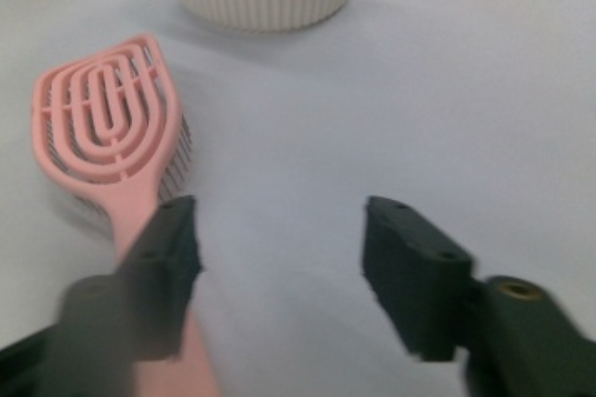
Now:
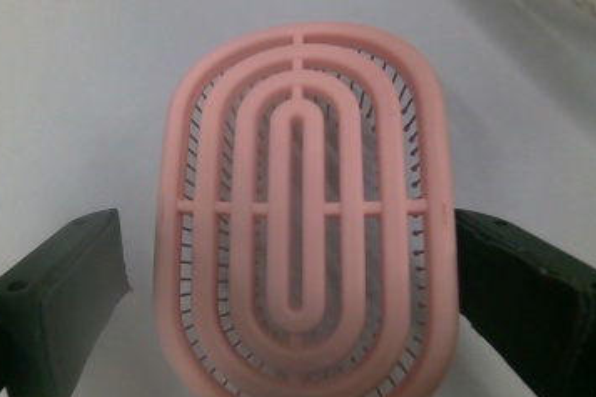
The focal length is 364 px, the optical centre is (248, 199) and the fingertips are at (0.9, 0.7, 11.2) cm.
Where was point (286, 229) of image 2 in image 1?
[100, 103]
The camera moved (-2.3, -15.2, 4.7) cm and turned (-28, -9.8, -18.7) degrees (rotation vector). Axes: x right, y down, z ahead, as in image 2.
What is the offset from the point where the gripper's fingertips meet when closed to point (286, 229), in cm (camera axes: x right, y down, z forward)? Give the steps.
In image 1: (100, 103)
Lens distortion: small
Without the rotation = (100, 103) rotated by (28, 9.8, 18.7) degrees = (214, -173)
Parallax in y = -173 - 229 = -402 px
Pixels from centre = -173 - 199 = -372 px
Depth = (focal length × move down - pixels from centre × move ahead) / parallax = (364 × (-15.2) - (-372) × 4.7) / (-402) = (-5532.8 - (-1748.4)) / (-402) = -3784.4 / (-402) = 9.4 cm
Right of the camera = (x - centre x) × depth / focal length = (286 - 248) × 9.4 / 364 = 1.0 cm
Down from the camera = (y - centre y) × depth / focal length = (229 - 199) × 9.4 / 364 = 0.8 cm
Offset = (right, down, depth) - fingertips = (1.0, 0.8, 9.4) - (0.9, 0.7, 11.2) = (0.1, 0.1, -1.8) cm
Between the fingers? yes
